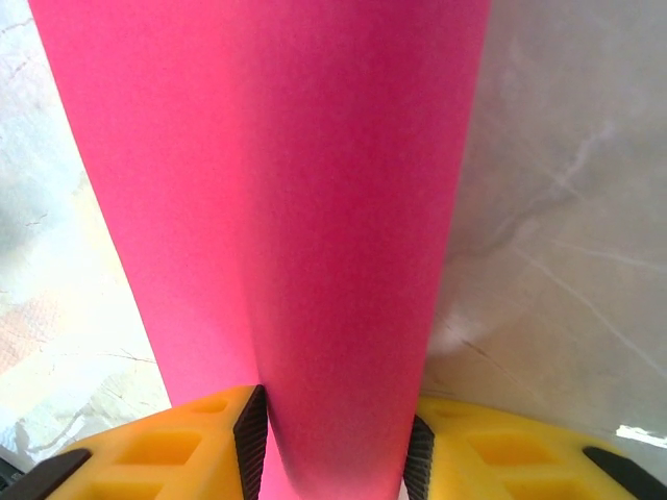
Of the spot at pixel (67,298) and the paper at (282,188), which sits deeper in the scene? Tell me briefly. Looks like the spot at pixel (67,298).
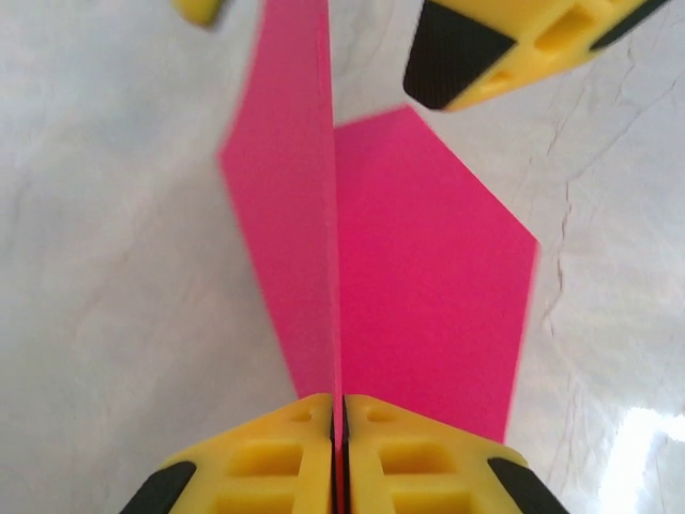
Of the spot at pixel (470,61) and the paper at (428,278), which sits deeper in the scene? Tell me briefly. Looks like the paper at (428,278).
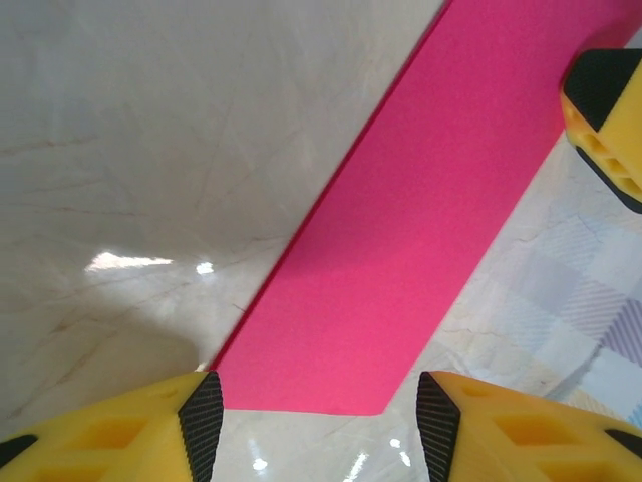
Of the spot at pixel (162,106) and the spot at pixel (496,95), which sits deeper in the scene? Tell me briefly. Looks like the spot at pixel (496,95).
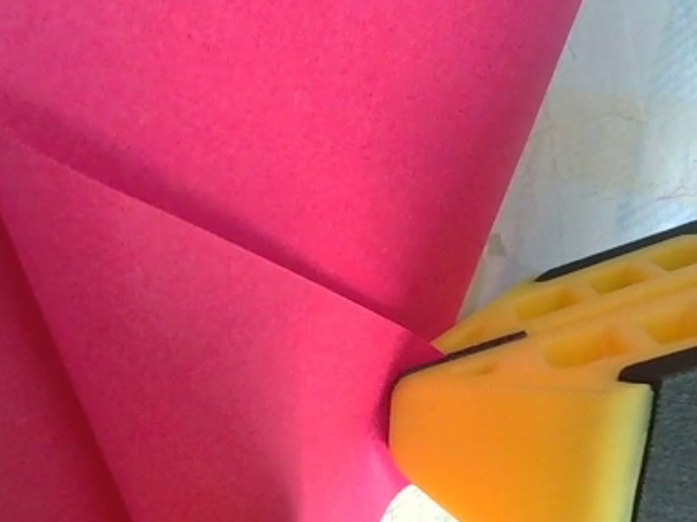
Of the sheet at (273,93) and the spot at pixel (404,193), which sits deeper in the scene? Tell me briefly. Looks like the spot at pixel (404,193).
